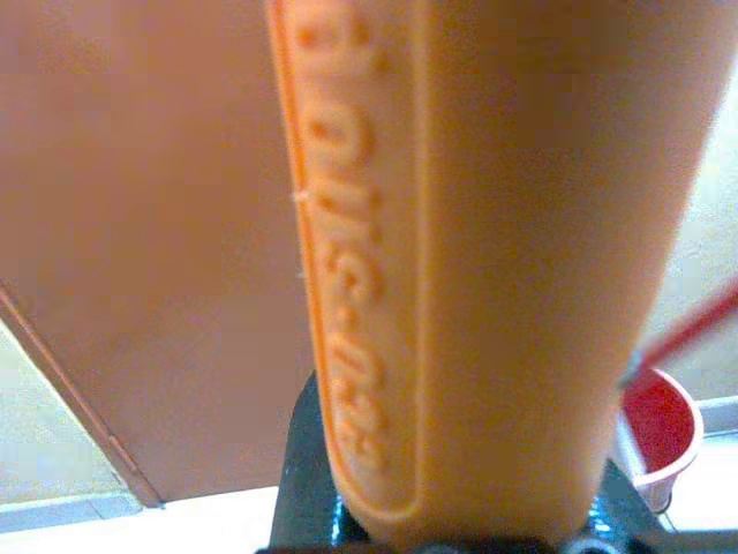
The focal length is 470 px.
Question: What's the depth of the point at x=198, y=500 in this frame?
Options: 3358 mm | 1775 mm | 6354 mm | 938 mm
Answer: 938 mm

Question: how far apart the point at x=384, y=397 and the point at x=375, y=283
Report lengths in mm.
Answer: 16 mm

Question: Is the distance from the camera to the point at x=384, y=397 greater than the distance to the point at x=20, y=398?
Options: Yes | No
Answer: No

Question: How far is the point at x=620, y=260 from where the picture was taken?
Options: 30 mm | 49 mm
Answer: 49 mm

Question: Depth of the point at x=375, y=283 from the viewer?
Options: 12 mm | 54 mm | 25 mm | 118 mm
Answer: 54 mm

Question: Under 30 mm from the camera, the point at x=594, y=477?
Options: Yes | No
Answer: No

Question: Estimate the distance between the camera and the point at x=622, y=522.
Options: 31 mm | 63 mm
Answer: 63 mm

